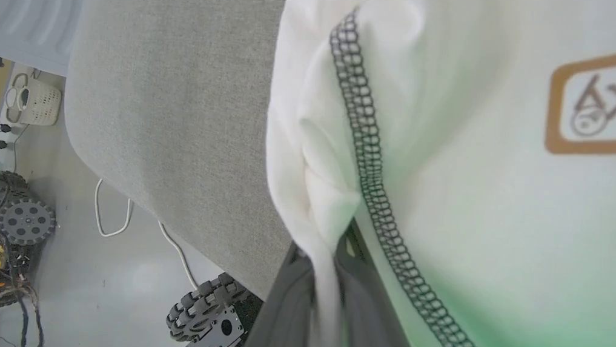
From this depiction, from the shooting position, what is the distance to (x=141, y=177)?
0.28 metres

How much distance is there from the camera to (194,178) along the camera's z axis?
22.2 cm

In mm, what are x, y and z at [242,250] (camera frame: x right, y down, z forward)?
(-42, 50, 194)

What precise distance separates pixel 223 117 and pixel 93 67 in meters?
0.25

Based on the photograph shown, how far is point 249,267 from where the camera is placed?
190mm

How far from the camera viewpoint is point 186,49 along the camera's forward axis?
0.23 meters

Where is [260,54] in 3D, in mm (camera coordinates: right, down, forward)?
(-28, -69, 177)

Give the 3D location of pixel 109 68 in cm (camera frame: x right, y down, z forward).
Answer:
(-20.3, -10.8, 31.7)

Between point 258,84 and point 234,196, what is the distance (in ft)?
0.23

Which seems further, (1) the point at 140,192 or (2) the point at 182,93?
(1) the point at 140,192

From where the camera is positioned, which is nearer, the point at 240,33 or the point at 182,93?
the point at 240,33

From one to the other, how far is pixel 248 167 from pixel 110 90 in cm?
22.9

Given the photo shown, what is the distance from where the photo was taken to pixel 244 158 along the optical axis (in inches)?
7.34

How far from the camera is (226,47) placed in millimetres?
196

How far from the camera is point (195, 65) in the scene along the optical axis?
217mm

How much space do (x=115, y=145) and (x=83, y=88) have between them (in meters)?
0.12

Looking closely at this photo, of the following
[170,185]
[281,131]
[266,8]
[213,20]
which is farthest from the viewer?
[170,185]

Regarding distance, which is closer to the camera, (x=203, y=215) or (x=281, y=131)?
(x=281, y=131)

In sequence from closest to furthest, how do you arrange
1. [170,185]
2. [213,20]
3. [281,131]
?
[281,131] → [213,20] → [170,185]

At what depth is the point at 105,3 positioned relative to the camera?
0.34 metres

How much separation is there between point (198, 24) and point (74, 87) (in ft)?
0.93

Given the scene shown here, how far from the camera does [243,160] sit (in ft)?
0.61

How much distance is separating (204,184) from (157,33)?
140 mm
